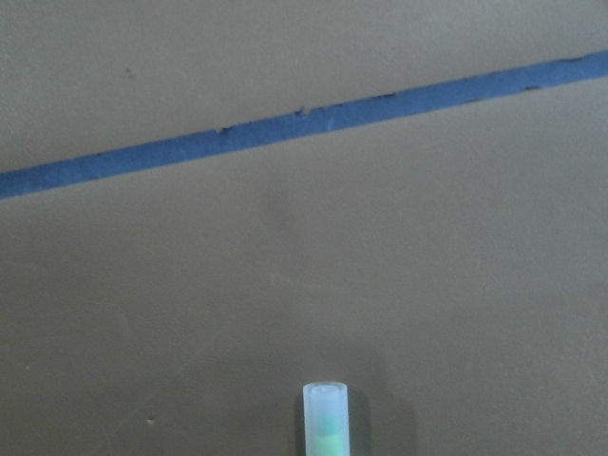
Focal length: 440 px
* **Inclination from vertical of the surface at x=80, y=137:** 90 deg
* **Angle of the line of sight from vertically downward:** 4 deg
